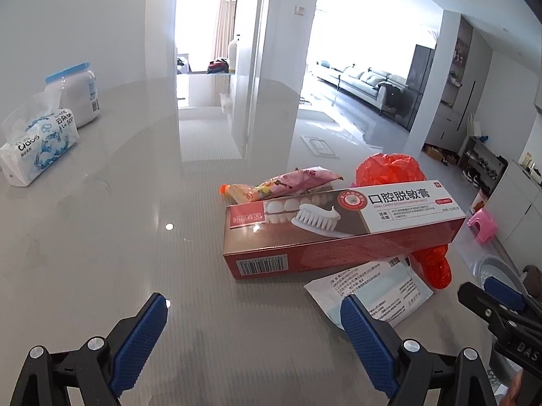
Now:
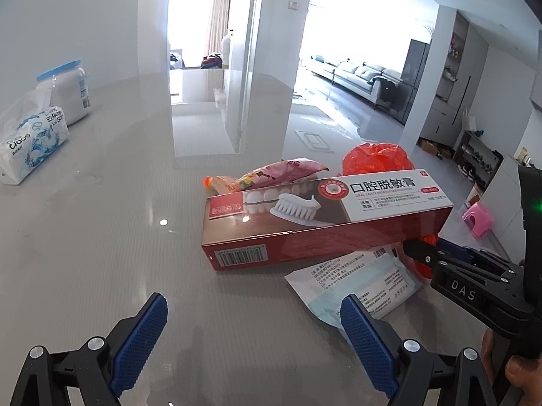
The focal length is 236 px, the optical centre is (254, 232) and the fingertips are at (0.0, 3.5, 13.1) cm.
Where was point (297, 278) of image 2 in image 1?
[316, 287]
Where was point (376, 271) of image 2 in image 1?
[391, 280]
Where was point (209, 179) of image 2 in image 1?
[226, 186]
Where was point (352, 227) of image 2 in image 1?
[370, 238]
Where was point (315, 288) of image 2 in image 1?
[334, 297]
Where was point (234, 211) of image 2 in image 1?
[255, 220]
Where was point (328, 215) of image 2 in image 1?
[348, 226]
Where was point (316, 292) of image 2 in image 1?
[335, 301]
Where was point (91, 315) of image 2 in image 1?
[99, 321]
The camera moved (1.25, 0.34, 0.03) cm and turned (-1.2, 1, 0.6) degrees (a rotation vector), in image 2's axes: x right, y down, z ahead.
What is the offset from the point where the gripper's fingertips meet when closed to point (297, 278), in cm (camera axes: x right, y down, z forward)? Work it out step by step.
Match in image 1: (316, 287)
Lens distortion: too large to triangulate
Depth ~ 17.5 cm
Right of the camera ~ 3.3 cm
Down from the camera ~ 3.6 cm
Offset = (right, down, depth) - fingertips = (3.3, 3.6, 17.5) - (0.0, 3.5, 13.1) = (3.3, 0.1, 4.4) cm
Between the fingers? no
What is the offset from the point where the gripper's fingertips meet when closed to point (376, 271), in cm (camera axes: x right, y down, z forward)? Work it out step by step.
Match in image 1: (391, 280)
Lens distortion: too large to triangulate
Depth ~ 17.1 cm
Right of the camera ~ 9.9 cm
Down from the camera ~ 3.2 cm
Offset = (right, down, depth) - fingertips = (9.9, 3.2, 17.1) - (0.0, 3.5, 13.1) = (9.9, -0.3, 4.0) cm
Between the fingers? no
